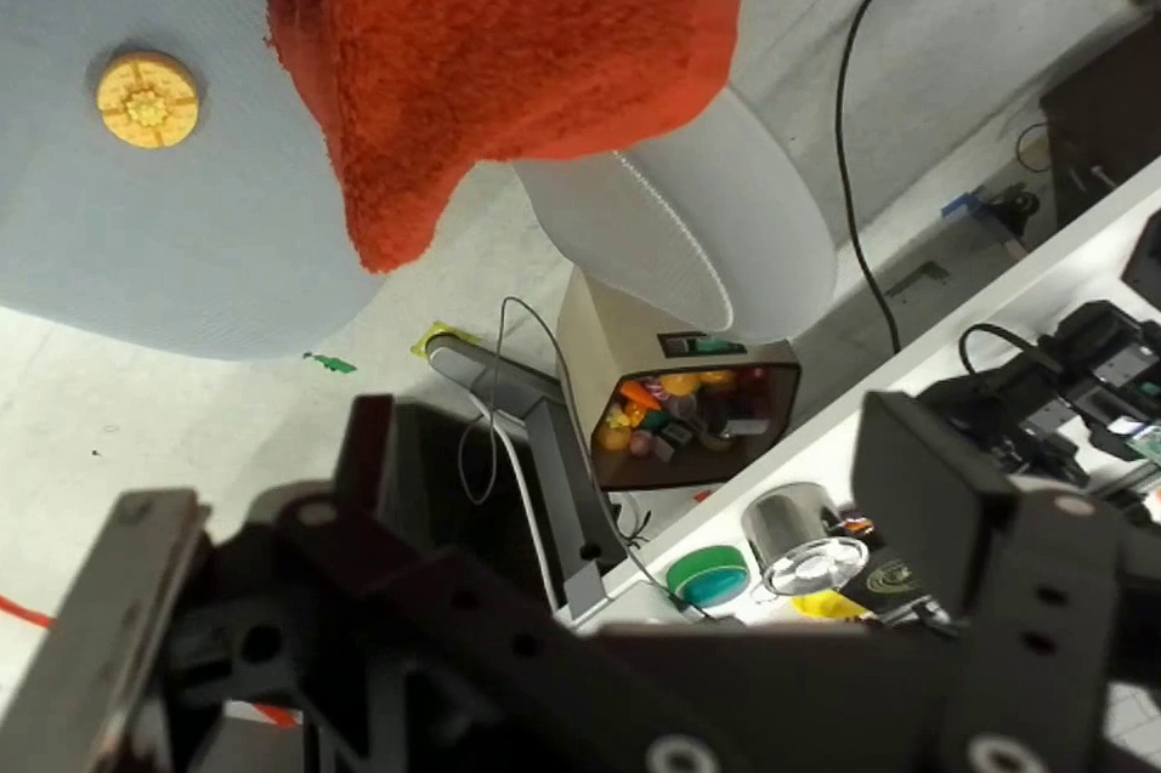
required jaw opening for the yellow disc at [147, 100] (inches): 2.9
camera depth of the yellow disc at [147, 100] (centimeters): 66.4
